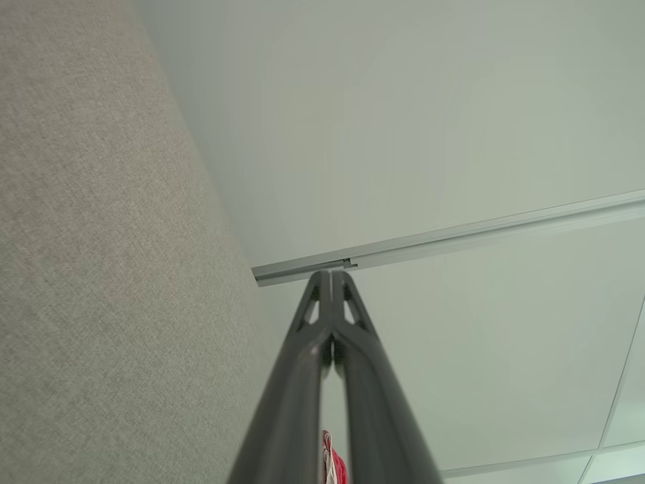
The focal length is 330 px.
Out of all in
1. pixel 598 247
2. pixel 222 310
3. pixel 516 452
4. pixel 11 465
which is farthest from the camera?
pixel 516 452

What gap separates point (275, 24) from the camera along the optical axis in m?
0.574

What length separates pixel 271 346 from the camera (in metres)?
0.469

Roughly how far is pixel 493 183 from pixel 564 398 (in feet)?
2.854

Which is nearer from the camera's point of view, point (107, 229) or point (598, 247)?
point (107, 229)

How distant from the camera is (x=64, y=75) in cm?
21.5

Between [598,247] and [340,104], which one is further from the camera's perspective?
[598,247]

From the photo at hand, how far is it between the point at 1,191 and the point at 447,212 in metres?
0.738

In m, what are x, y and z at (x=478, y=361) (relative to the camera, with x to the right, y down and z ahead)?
(0.477, 0.365, 0.961)

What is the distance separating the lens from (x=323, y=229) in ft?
2.533

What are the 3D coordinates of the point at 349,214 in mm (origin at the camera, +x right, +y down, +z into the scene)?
(64, -61, 752)

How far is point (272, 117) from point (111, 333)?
0.540 m

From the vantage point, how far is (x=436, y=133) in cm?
65.8

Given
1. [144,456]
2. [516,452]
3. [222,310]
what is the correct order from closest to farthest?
1. [144,456]
2. [222,310]
3. [516,452]

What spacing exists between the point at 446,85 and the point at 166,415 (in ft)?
2.176

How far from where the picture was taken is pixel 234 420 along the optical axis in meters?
0.310

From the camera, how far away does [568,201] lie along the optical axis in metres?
0.718

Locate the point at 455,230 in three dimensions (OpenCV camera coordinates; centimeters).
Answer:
(31.6, -2.6, 76.6)

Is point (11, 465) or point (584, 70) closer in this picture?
point (11, 465)

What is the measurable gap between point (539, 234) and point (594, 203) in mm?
131

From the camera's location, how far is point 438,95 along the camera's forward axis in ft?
2.041

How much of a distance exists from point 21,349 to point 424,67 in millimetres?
666

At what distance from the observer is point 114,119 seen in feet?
0.832
